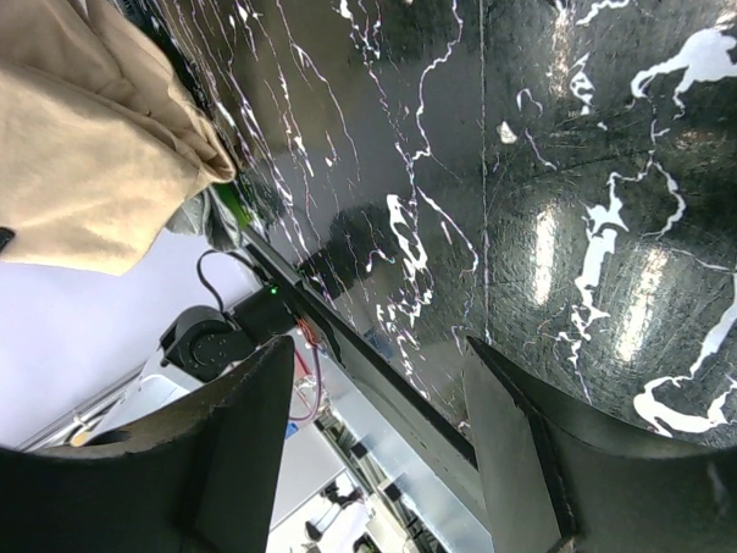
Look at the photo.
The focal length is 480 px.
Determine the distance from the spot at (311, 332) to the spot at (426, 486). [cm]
23.9
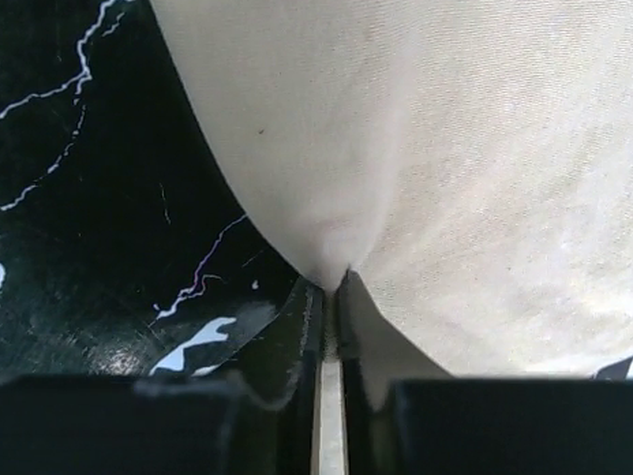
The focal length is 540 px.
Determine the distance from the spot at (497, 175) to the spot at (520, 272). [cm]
3.9
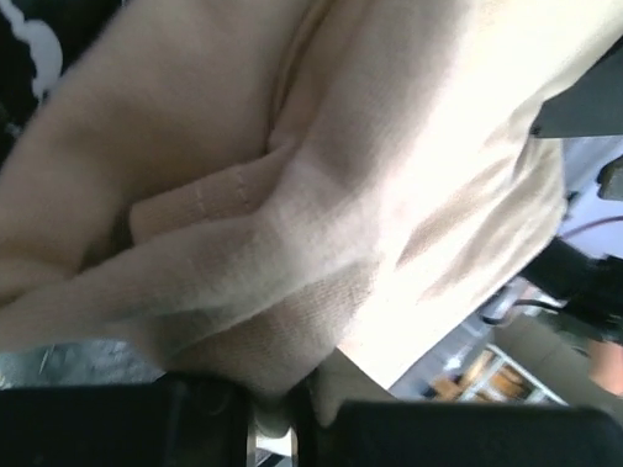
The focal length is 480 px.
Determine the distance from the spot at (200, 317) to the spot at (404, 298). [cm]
11.8
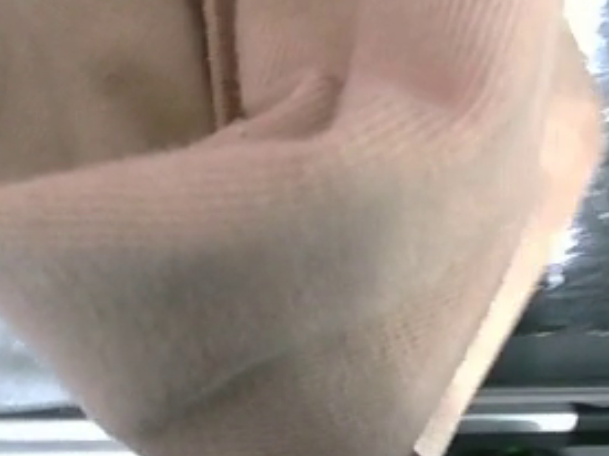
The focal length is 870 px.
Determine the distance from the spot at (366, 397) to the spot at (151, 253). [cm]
2.6
